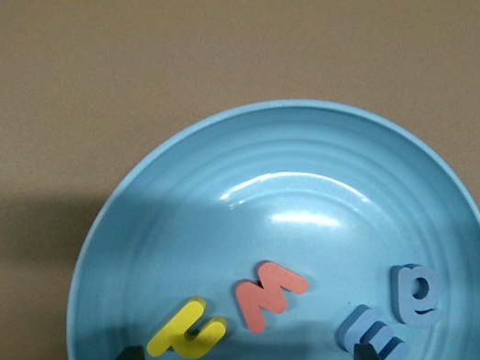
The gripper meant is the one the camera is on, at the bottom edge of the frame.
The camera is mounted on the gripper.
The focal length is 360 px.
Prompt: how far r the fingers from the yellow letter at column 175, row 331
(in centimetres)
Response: 3.6 cm

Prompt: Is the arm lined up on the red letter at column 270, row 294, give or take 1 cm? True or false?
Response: false

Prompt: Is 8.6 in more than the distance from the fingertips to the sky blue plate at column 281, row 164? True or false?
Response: true

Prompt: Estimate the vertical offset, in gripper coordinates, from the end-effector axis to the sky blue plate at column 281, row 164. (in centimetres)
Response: 8.5 cm up

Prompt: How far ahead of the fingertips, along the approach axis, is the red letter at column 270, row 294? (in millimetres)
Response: 7 mm

